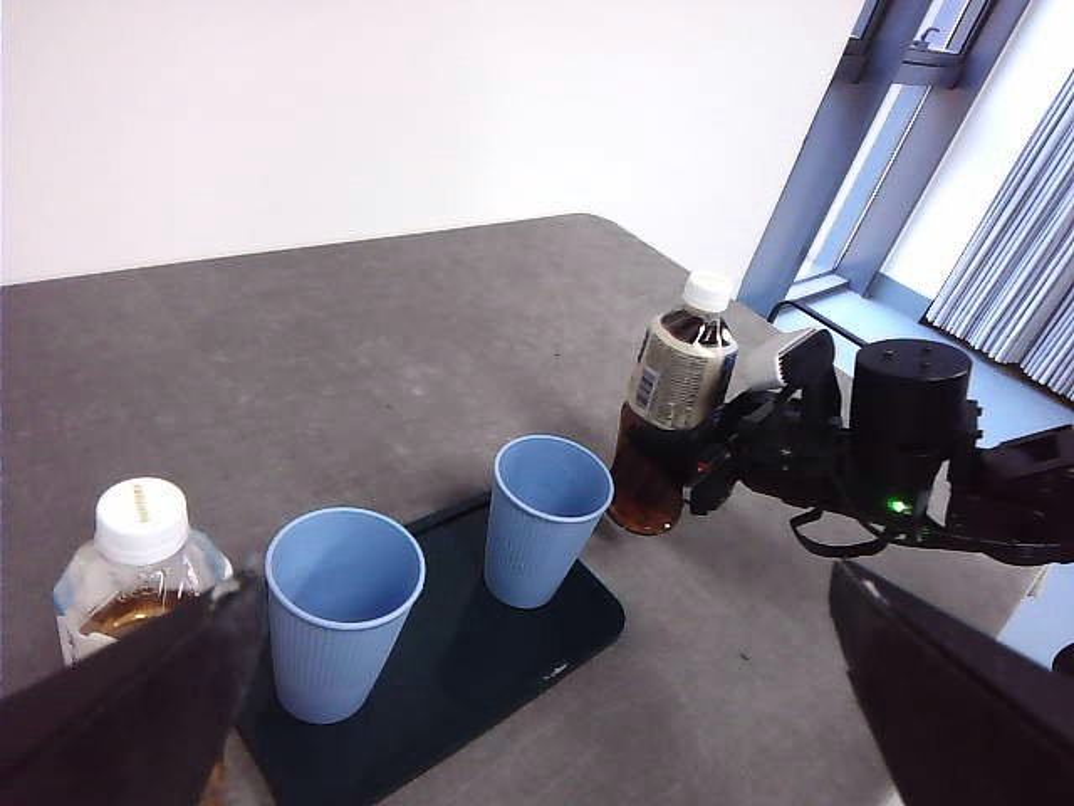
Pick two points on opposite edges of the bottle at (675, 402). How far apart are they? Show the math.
Actual span ≈ 6.6 cm
Endpoints: (627, 387), (715, 416)
Span in the image = √((715 − 627)² + (416 − 387)²) = 93 px
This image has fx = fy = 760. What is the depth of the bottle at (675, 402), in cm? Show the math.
Depth = focal length × actual span / span in the image = 760 × 6.6 / 93 = 53.9 cm
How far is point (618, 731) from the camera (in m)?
0.508
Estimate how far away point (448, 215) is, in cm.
105.1
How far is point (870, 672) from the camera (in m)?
0.106
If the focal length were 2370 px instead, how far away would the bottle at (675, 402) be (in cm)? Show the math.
Depth = focal length × actual span / span in the image = 2370 × 6.6 / 93 = 168.2 cm
